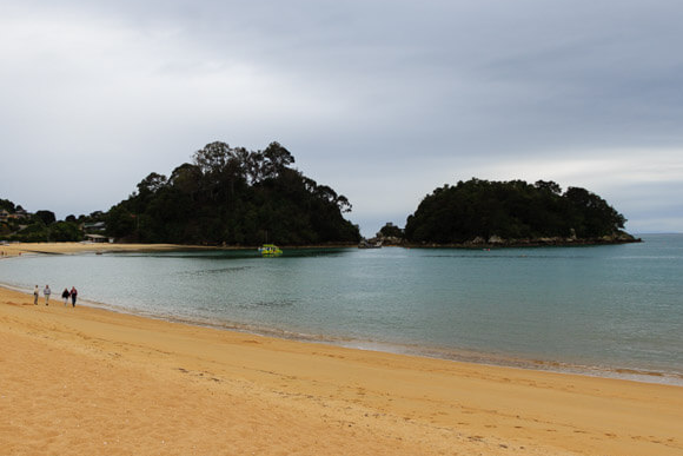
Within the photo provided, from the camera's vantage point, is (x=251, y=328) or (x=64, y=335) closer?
(x=64, y=335)

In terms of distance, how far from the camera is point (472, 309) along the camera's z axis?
2968 centimetres

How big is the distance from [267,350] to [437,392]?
691cm

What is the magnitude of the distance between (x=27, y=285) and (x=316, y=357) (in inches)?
1332

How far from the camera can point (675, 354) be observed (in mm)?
18703

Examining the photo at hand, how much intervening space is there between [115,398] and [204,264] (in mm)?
68184

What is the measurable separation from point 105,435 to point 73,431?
0.48 meters

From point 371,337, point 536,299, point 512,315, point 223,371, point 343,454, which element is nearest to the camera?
point 343,454

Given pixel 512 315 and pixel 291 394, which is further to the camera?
pixel 512 315

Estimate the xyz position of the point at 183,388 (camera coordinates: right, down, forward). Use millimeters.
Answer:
(-3303, 3344, 9424)

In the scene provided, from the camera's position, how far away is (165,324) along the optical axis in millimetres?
22180

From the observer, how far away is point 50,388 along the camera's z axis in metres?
8.32

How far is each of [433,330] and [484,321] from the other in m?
4.00

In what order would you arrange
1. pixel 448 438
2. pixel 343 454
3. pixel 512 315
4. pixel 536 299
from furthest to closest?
1. pixel 536 299
2. pixel 512 315
3. pixel 448 438
4. pixel 343 454

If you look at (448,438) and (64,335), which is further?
(64,335)

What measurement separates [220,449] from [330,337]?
49.5 feet

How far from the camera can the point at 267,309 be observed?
1173 inches

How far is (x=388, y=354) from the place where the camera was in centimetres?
1732

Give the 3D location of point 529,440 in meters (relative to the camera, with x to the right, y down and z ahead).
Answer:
(3.30, 3.78, 8.57)

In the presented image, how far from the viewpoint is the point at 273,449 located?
6.60 meters

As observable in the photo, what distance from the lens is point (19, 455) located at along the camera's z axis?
220 inches

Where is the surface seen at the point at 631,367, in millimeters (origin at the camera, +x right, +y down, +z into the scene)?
(9806, 4783, 16823)

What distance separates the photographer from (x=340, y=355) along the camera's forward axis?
54.5ft
